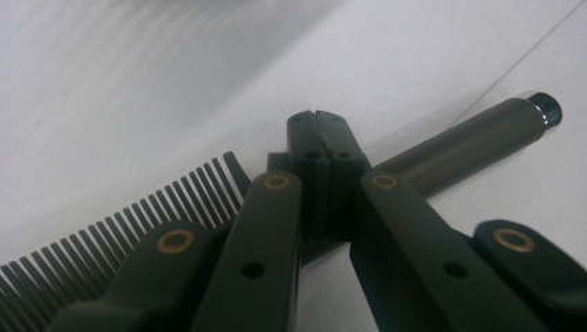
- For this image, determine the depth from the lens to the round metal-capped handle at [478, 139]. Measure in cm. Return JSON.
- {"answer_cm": 10.5}
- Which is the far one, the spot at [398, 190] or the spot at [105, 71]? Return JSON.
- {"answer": "spot at [105, 71]"}
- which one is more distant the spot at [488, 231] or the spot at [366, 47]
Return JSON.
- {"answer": "spot at [366, 47]"}
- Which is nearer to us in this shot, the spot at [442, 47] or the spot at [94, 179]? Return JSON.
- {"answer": "spot at [94, 179]"}
